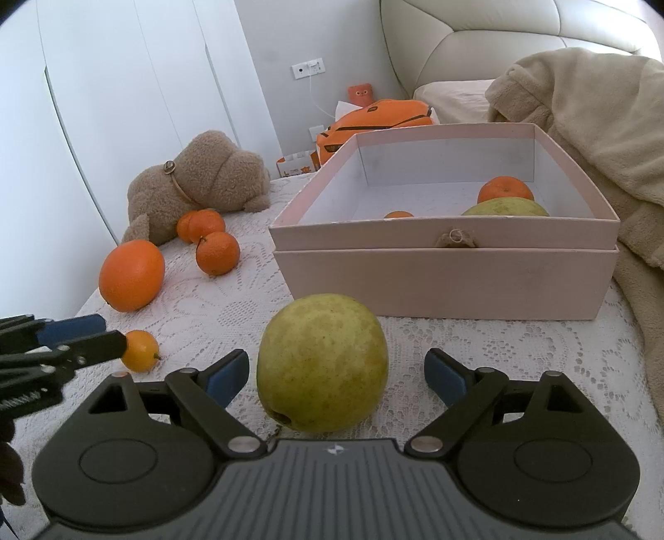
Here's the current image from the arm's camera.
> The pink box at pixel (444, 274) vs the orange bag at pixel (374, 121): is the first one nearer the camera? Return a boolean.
True
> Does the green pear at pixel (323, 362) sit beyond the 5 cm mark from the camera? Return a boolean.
True
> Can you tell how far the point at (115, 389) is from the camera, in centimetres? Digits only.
7.0
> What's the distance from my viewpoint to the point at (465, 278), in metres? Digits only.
0.149
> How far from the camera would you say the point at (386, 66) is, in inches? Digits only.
50.3
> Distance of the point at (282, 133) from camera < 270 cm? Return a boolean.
True
